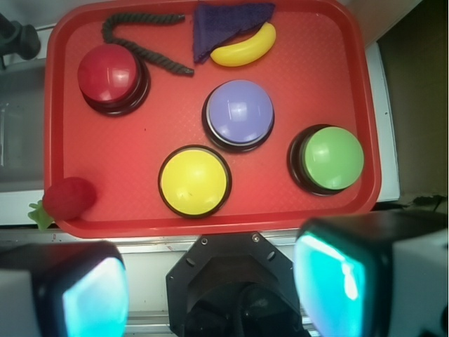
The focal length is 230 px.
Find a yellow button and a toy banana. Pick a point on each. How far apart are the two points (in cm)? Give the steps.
Yellow button: at (194, 181), depth ≈ 26.3 cm
Toy banana: at (245, 47), depth ≈ 28.3 cm
Gap in the image plane ≈ 17.7 cm
Depth gap = 28.3 − 26.3 = 2.0 cm
Distance = √(gap in the image plane² + depth gap²) = √(17.7² + 2.0²) = 17.8 cm
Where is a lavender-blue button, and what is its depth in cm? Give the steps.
Pixel: (239, 111)
Edge pixels: (205, 113), (273, 113)
Size in pixels = 273 − 205 = 68 px
True size ≈ 7.9 cm
Depth = focal length × true size ÷ size in pixels = 230 × 7.9 ÷ 68 = 26.7 cm
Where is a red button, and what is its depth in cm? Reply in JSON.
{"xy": [109, 74], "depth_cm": 27.2}
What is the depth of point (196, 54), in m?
0.297
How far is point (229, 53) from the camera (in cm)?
28.7
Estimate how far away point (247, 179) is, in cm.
29.5
